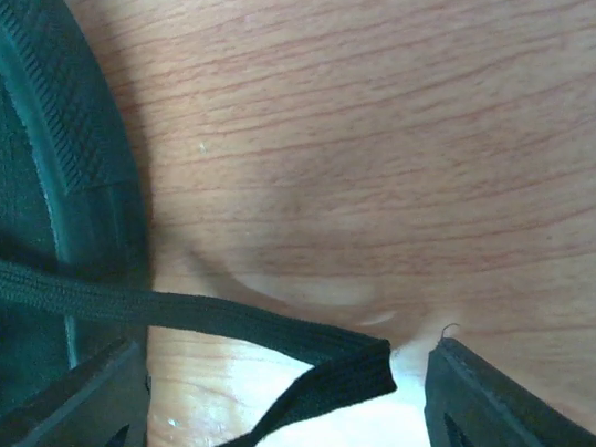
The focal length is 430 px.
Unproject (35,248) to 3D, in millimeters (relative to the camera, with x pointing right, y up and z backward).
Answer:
(-70, -7, -112)

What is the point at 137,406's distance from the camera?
0.089 metres

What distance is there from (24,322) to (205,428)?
0.210 feet

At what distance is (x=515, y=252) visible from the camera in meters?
0.099

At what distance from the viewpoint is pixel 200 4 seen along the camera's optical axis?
0.396 ft

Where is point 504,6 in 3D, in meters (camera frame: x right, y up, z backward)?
(0.045, 0.047, -0.093)

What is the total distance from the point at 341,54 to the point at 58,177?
0.263 ft

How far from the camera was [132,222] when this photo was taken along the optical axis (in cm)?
12.8

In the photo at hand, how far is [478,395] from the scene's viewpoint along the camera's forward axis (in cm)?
7.1

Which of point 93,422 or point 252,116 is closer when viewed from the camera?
point 93,422

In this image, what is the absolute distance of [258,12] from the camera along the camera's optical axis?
115mm

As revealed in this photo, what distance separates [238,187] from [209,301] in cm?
3.3

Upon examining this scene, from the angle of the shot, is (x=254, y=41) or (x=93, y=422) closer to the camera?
(x=93, y=422)

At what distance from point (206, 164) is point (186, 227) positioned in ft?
0.068

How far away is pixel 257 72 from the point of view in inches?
4.61

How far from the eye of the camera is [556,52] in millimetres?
91

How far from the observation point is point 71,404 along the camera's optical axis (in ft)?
0.207

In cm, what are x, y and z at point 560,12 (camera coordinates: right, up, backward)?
(5.4, 4.4, -9.0)

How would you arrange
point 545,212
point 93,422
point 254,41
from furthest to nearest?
1. point 254,41
2. point 545,212
3. point 93,422

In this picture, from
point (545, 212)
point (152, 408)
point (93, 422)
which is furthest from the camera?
point (152, 408)

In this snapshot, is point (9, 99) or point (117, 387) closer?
point (117, 387)

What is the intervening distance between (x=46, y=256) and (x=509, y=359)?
0.119 metres

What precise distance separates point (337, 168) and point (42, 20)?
0.089m
